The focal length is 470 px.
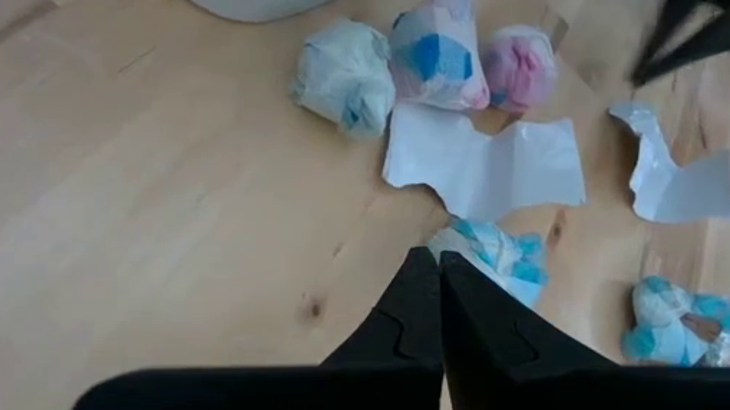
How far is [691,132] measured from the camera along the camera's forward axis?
34.1 cm

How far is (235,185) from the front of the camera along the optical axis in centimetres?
17.9

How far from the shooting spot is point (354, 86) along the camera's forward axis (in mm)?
181

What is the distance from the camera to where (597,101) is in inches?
11.61

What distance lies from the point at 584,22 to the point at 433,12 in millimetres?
175

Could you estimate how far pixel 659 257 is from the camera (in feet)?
0.930

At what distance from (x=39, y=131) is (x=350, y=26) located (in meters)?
0.113

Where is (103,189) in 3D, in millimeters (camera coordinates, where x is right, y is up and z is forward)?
(-86, 5, 159)

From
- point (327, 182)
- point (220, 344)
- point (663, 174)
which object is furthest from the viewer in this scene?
point (663, 174)

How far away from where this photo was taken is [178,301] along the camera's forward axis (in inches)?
6.33

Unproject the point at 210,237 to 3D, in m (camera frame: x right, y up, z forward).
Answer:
(-0.055, -0.011, 0.170)

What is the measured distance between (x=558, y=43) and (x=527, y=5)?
0.032 m

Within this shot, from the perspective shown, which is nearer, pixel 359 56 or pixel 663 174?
pixel 359 56

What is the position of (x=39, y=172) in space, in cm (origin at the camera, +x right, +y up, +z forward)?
(-10.3, 1.0, 15.3)

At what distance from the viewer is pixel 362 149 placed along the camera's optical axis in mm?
207

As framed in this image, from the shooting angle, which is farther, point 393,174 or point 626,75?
point 626,75

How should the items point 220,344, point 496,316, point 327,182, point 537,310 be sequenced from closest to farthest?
point 496,316 < point 220,344 < point 327,182 < point 537,310

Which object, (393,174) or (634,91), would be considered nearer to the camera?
(393,174)

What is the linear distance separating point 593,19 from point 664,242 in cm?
16.4

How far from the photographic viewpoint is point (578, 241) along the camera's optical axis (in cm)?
25.4

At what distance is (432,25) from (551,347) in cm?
16.4

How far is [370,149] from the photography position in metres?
0.209

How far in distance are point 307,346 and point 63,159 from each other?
0.104 metres
